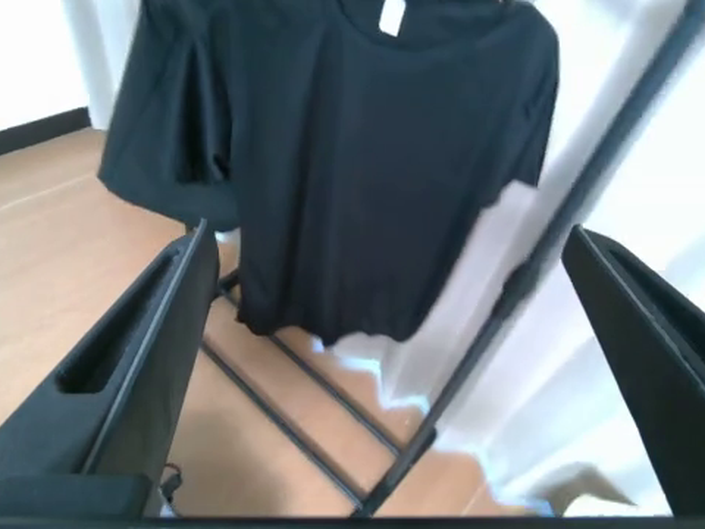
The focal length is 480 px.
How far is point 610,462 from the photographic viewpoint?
3.315ft

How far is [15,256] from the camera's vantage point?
1.303 m

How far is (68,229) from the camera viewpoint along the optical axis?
1.389 meters

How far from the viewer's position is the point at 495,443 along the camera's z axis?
4.032 ft

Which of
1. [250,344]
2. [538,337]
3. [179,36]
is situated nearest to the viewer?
[179,36]

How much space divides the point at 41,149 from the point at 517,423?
1693 mm

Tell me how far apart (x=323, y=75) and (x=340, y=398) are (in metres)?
0.865

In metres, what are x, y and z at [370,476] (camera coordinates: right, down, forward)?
(0.046, 0.516, 1.141)

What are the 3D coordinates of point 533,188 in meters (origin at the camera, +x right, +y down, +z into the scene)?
(0.285, -0.118, 0.737)

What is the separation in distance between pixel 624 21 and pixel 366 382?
1003 millimetres

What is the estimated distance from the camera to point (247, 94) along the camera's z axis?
25.00 inches

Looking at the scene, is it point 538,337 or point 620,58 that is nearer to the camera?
point 620,58

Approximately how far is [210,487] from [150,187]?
0.725m

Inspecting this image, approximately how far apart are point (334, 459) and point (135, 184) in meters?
0.796

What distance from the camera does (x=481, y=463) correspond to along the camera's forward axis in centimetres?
119.8

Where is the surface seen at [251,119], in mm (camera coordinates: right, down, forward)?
(-142, -205, 673)

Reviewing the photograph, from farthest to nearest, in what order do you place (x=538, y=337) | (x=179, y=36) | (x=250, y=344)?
(x=250, y=344) → (x=538, y=337) → (x=179, y=36)

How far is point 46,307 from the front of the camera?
1225mm

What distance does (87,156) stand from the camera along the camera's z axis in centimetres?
159.2

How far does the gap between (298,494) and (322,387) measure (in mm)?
269

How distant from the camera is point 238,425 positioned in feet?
3.844

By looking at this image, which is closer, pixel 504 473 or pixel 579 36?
pixel 579 36

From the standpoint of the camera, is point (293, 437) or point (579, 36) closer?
point (579, 36)
